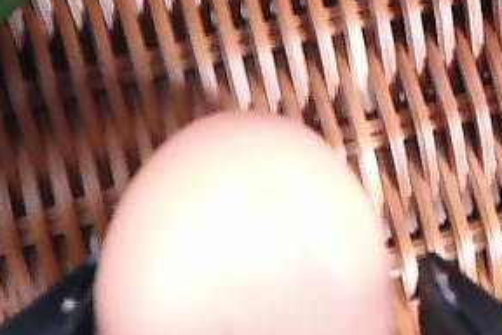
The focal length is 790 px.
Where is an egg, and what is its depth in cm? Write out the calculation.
Location: (244, 330)
Endpoints: (94, 311), (391, 311)
Span in the image = 391 - 94 = 297 px
Real span: about 4.0 cm
Depth = focal length * real span / span in the image = 790 * 4.0 / 297 = 10.6 cm
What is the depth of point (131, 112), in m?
0.136
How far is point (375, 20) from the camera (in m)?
0.136
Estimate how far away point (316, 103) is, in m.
0.137
